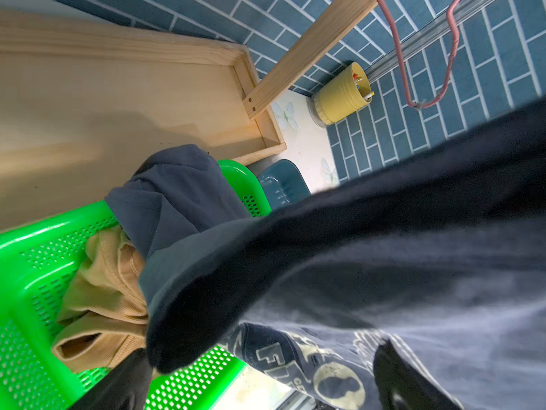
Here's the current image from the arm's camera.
From the end effector fingertips to the green basket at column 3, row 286 it is 28cm.
